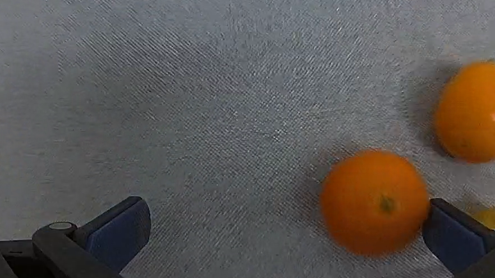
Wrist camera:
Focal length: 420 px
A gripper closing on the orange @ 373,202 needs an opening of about 3.7cm.
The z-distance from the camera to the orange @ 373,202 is 12.9cm.
